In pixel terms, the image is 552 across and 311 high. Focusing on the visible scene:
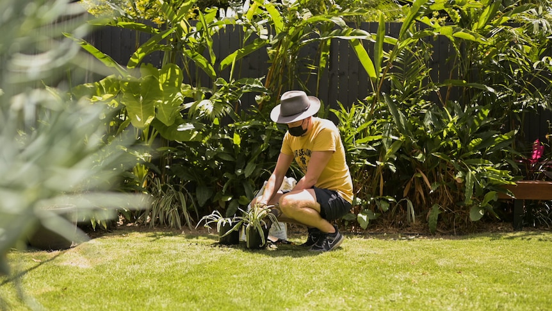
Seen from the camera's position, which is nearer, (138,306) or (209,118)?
(138,306)

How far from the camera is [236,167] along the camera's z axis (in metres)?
4.97

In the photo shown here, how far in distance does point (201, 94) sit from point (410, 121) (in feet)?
5.95

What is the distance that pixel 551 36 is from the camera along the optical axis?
5297 millimetres

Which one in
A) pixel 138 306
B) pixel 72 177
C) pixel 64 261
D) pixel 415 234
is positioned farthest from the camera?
pixel 415 234

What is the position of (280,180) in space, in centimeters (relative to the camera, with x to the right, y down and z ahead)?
(3, 17, 400)

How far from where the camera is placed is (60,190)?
0.57 m

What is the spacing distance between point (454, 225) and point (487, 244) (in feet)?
2.18

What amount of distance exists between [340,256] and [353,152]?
1313 mm

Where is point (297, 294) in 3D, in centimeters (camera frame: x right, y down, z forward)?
(10, 65, 269)

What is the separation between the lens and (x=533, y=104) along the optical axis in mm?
5102

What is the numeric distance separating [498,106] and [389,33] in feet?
4.47

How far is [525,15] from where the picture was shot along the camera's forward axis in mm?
5324

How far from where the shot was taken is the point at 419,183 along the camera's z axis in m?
4.86

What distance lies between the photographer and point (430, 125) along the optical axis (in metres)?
4.89

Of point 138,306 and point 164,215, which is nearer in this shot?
point 138,306

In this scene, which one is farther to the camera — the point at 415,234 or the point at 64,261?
the point at 415,234

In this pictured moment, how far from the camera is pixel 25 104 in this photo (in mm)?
617

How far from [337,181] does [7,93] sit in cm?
341

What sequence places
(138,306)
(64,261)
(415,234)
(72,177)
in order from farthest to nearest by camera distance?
1. (415,234)
2. (64,261)
3. (138,306)
4. (72,177)

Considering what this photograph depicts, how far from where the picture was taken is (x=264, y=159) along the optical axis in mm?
5141

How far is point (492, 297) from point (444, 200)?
2.18 metres

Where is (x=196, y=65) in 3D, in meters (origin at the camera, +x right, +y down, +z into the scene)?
(-0.76, -0.86, 5.48)
